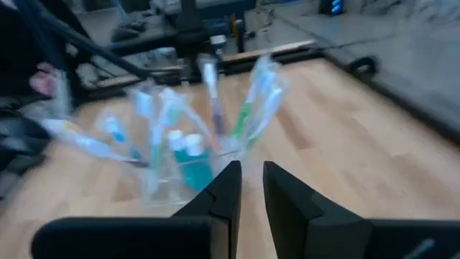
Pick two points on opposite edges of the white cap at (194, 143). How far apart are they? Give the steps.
Actual size ~ 2.8 cm
Opposite edges: (193, 134), (196, 155)
Size in pixels = sqrt((196 - 193)**2 + (155 - 134)**2) = 21 px
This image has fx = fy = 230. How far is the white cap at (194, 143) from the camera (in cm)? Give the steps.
Distance = focal length * actual size / size in pixels = 230 * 2.8 / 21 = 30.7 cm
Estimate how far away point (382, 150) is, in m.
0.367
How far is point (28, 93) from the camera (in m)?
1.224
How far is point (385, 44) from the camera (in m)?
2.968
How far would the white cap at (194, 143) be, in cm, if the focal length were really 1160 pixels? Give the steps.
Distance = focal length * actual size / size in pixels = 1160 * 2.8 / 21 = 154.7 cm
